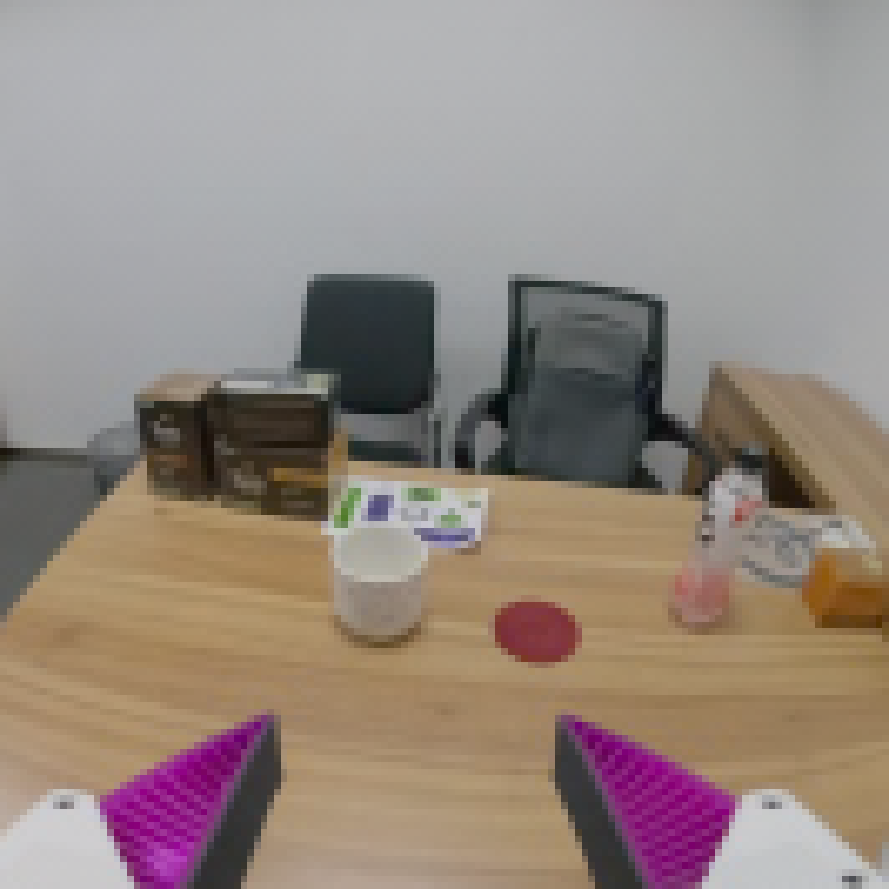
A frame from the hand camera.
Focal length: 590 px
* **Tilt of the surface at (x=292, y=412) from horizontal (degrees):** 86
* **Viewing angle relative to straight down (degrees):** 63
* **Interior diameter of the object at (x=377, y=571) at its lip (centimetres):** 8.3
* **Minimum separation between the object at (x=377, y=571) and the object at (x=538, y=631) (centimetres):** 8.4
